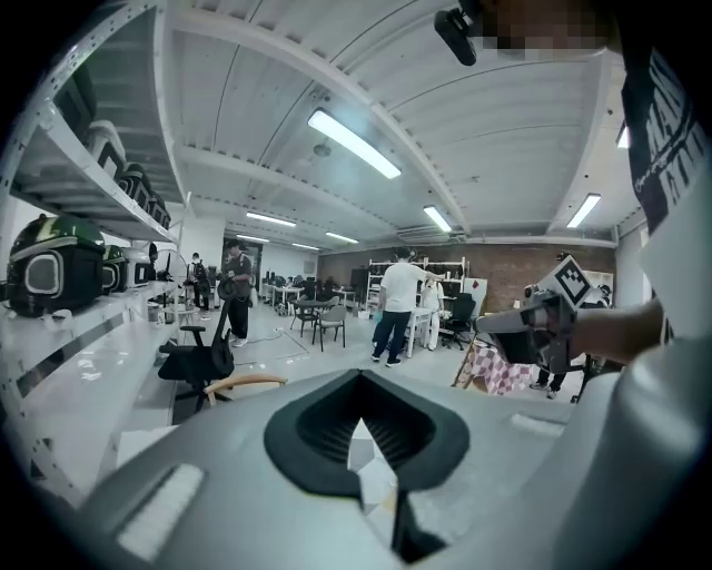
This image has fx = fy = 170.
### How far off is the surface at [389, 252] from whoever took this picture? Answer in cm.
roughly 501.8 centimetres

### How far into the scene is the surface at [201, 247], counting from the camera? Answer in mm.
roughly 3651 millimetres

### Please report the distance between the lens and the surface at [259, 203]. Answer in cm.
roughly 351.0 centimetres

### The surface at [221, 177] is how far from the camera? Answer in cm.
roughly 227.2 centimetres

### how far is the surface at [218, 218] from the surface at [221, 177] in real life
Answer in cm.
roughly 218.6 centimetres

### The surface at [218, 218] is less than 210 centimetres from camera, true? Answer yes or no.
no

